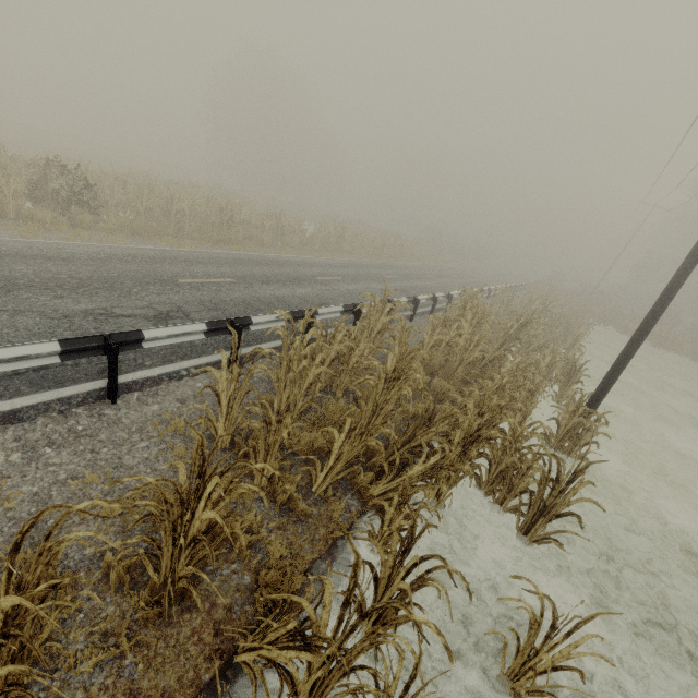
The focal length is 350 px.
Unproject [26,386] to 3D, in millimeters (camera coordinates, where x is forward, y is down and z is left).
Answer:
(4430, 478, 4091)

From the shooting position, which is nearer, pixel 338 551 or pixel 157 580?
pixel 157 580

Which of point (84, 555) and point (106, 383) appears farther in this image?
point (106, 383)

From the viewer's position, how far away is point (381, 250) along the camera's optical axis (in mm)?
30141

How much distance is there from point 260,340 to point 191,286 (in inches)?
120

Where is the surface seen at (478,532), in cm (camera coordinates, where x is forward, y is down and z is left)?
(530, 279, -196)

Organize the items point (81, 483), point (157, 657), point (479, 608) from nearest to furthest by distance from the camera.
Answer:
point (157, 657) → point (81, 483) → point (479, 608)

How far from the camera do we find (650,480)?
336 inches

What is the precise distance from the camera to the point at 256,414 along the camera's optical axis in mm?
5504

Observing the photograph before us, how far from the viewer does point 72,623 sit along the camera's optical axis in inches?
104

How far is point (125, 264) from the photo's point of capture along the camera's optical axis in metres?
9.26

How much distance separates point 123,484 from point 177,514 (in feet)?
5.45

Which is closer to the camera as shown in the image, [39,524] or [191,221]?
[39,524]

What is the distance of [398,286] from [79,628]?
647 inches

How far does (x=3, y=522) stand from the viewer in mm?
3113

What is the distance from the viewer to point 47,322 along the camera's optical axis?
18.8ft

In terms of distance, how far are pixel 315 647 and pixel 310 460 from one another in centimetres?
253

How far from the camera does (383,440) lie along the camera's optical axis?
5.89 meters

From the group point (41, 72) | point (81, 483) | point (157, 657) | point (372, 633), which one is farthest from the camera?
point (41, 72)

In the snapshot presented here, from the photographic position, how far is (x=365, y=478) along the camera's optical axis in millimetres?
4703

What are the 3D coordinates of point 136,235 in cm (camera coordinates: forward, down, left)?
(1320, -431, 802)
